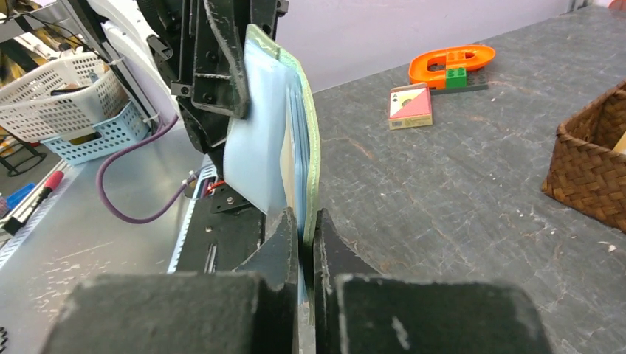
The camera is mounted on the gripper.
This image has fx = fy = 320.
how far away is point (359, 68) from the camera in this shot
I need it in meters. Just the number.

0.758

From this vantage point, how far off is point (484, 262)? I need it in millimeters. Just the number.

304

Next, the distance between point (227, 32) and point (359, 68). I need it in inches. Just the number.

23.6

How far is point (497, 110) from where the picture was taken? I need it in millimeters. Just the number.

474

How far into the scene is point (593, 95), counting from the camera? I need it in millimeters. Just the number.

437

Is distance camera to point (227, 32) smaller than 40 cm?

yes

